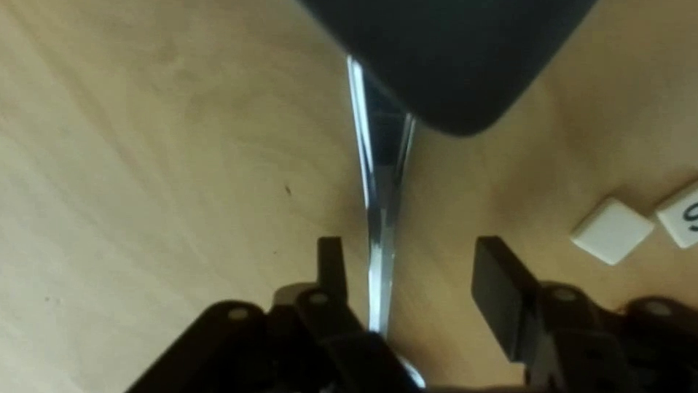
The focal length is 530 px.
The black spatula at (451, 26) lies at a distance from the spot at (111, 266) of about 14 cm.
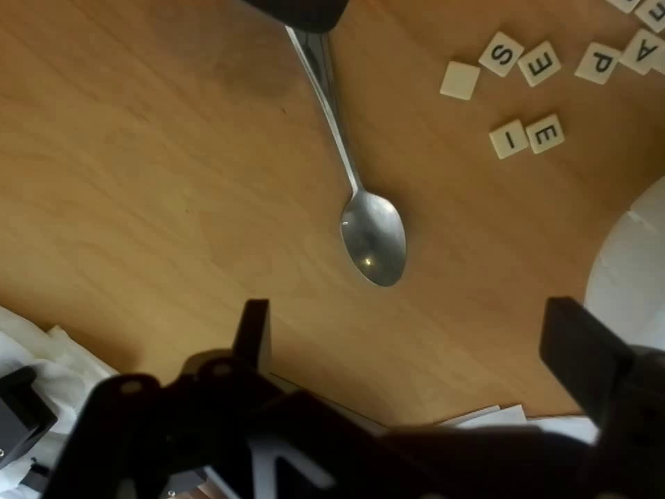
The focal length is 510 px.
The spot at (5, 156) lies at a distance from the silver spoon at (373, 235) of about 25 cm.
